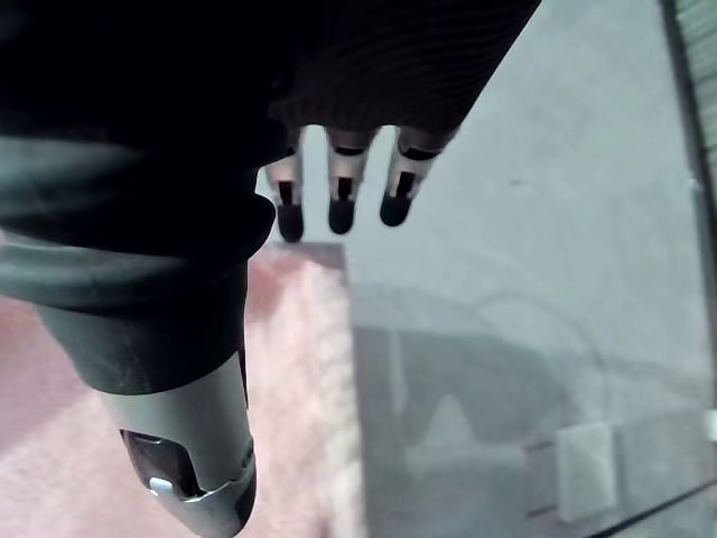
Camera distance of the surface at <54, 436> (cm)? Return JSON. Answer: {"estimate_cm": 17.0}
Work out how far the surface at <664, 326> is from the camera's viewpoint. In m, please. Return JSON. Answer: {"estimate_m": 0.413}
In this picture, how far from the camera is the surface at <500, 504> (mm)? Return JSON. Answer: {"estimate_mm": 277}
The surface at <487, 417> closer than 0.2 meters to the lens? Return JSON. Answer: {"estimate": false}
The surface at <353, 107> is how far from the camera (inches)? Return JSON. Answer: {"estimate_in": 2.6}
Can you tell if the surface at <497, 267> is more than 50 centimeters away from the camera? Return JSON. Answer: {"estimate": false}
